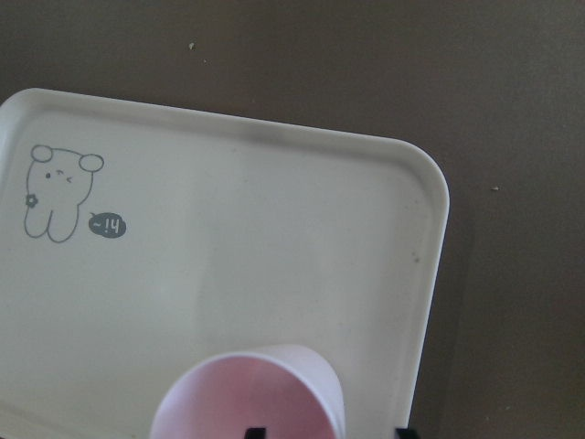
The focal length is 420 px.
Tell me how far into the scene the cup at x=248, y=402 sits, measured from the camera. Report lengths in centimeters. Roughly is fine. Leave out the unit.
23
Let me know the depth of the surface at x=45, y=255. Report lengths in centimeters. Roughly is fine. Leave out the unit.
28
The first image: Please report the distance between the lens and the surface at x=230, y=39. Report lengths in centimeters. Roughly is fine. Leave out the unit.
27
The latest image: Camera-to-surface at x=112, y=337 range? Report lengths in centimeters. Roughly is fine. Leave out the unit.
26
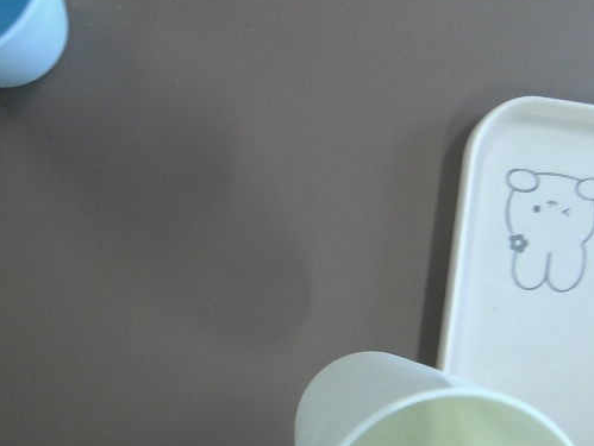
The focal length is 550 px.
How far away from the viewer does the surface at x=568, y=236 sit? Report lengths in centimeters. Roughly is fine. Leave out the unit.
31
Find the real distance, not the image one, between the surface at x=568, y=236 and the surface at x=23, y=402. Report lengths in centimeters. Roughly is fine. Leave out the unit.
29
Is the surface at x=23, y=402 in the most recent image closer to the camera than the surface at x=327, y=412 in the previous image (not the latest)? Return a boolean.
False
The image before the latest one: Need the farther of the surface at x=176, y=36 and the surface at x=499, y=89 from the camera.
surface at x=176, y=36
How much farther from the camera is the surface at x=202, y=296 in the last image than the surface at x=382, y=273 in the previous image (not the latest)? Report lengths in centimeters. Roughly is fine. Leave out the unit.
4
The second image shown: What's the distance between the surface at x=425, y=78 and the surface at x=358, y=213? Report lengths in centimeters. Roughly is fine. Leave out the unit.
8
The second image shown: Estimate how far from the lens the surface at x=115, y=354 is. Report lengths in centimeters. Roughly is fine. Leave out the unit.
26
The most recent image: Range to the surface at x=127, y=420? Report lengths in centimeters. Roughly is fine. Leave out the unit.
26
